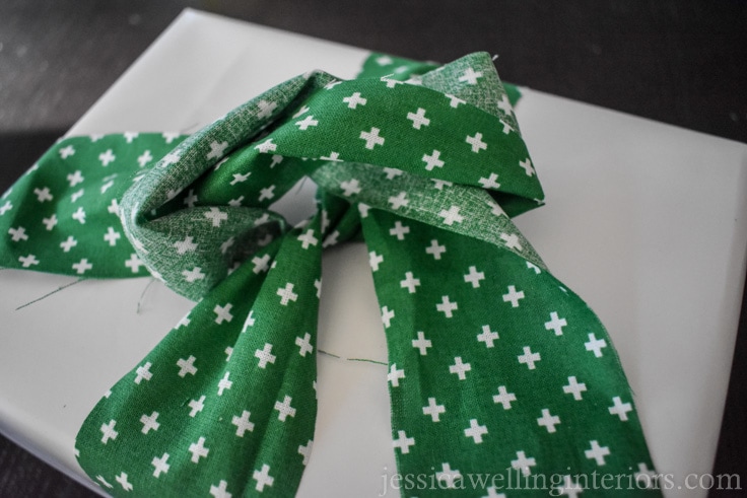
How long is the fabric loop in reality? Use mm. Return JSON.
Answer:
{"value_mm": 143}
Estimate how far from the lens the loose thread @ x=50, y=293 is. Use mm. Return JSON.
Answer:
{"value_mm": 363}
